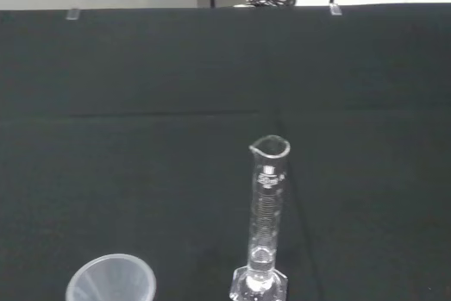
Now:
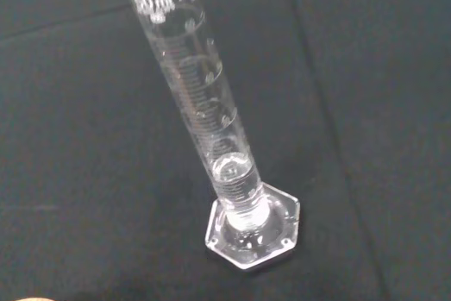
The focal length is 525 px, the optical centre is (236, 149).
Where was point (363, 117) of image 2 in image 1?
[326, 232]
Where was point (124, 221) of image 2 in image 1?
[175, 271]
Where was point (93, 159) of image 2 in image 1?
[149, 224]
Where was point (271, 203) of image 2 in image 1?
[274, 277]
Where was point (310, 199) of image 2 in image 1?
[293, 278]
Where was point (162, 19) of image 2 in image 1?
[269, 187]
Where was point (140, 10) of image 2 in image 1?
[259, 181]
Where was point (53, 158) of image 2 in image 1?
[119, 217]
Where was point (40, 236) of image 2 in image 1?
hidden
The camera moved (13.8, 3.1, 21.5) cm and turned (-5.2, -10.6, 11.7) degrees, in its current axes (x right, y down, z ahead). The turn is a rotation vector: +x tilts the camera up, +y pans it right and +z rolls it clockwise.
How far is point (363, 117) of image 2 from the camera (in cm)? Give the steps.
In image 1: (326, 232)
Lens distortion: small
Corrected for the turn = (326, 232) rotated by (5.2, 10.6, -11.7) degrees = (440, 156)
Parallax in x = 440 - 363 = 77 px
Pixels from centre = 440 - 236 = 204 px
Depth = (focal length * move right - pixels from centre * move ahead) / parallax = (525 * 13.8 - 204 * 21.5) / 77 = (7245 - 4386) / 77 = 2859 / 77 = 37.1 cm
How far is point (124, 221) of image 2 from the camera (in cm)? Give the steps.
In image 1: (175, 271)
Lens distortion: small
Corrected for the turn = (175, 271) rotated by (5.2, 10.6, -11.7) degrees = (293, 222)
Parallax in x = 293 - 124 = 169 px
Pixels from centre = 293 - 236 = 57 px
Depth = (focal length * move right - pixels from centre * move ahead) / parallax = (525 * 13.8 - 57 * 21.5) / 169 = (7245 - 1225.5) / 169 = 6019.5 / 169 = 35.6 cm
